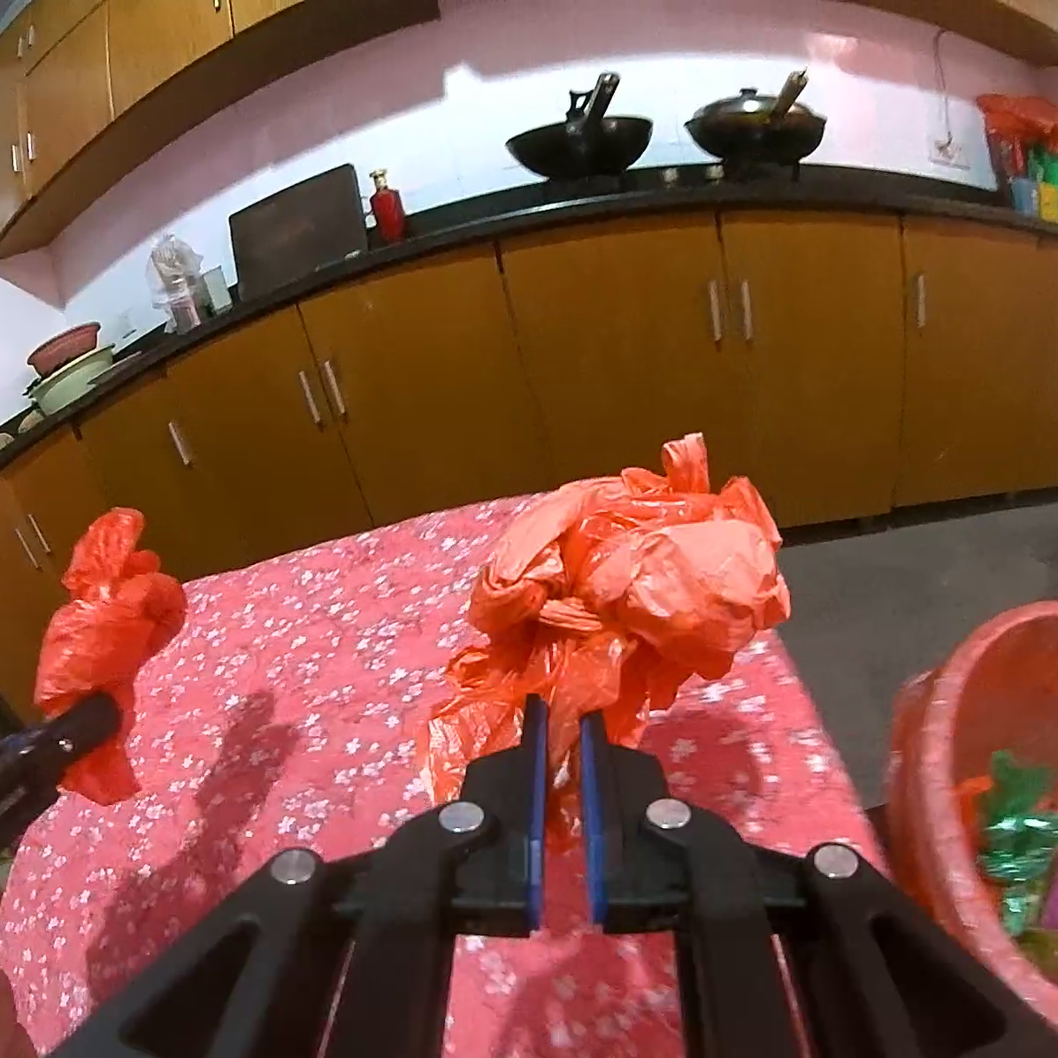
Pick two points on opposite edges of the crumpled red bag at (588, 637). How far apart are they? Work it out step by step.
Physical span: about 6.0 cm
Opposite edges: (492, 546), (665, 710)
Span in pixels = sqrt((665 - 492)^2 + (710 - 546)^2) = 238 px
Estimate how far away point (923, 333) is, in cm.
82.1
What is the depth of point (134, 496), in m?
1.03
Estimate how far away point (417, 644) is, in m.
0.34
